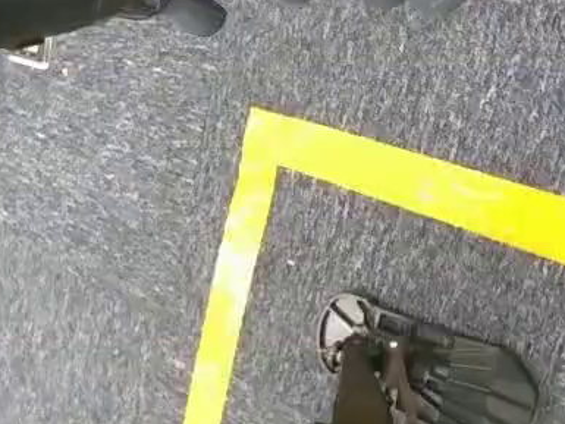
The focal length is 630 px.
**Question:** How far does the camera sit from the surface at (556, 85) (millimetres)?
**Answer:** Somewhere near 548 mm.

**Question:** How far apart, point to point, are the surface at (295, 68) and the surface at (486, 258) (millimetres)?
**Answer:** approx 300 mm

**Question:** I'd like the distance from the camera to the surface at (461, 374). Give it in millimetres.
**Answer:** 598 mm or so.

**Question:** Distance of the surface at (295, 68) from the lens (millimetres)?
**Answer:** About 712 mm from the camera.

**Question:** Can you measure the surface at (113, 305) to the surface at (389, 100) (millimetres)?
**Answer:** Around 516 mm.

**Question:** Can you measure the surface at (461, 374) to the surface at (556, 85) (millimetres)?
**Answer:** I'd say 284 mm.

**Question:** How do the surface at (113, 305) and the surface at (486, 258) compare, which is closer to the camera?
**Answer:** It looks like the surface at (486, 258) is nearer.

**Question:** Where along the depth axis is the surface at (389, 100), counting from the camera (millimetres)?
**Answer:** The camera is 646 mm from the surface at (389, 100).

